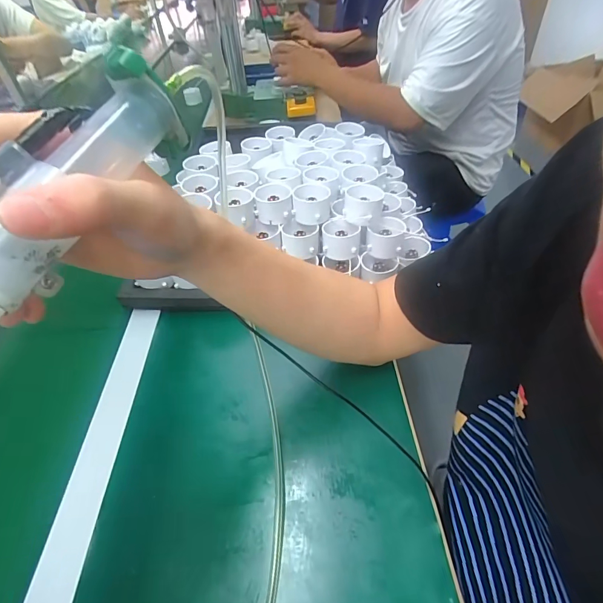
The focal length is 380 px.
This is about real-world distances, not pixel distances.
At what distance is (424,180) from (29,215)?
100.6cm

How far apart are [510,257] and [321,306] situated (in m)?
0.150

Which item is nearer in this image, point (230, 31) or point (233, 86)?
point (230, 31)

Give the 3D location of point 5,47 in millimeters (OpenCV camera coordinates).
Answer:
(-1320, -1133, 1690)

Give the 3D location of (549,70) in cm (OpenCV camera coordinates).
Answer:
(129.4, -120.5, 197.6)

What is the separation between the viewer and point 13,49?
1.731 metres

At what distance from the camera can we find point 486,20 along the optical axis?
0.803m

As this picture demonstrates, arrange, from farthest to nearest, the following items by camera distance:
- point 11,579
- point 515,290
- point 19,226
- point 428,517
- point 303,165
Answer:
point 303,165 > point 11,579 > point 428,517 > point 515,290 > point 19,226

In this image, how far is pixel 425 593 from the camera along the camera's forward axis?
0.956 ft

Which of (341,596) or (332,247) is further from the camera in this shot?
(332,247)

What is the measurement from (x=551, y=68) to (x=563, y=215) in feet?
7.752

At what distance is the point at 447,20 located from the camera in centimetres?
80.4

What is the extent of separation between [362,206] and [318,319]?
20.8 cm

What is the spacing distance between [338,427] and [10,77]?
1599 mm

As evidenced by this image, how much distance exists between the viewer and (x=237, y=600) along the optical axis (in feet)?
0.961

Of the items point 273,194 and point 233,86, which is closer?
point 273,194

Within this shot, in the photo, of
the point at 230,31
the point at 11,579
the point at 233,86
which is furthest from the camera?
the point at 233,86

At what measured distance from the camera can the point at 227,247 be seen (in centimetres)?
25.2

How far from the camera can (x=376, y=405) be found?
42.0cm

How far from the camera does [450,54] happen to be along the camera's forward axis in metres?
0.821

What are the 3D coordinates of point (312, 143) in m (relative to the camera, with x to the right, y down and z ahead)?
(0.018, -0.256, 0.611)

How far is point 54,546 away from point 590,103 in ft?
7.858

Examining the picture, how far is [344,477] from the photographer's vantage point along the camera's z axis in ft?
1.170
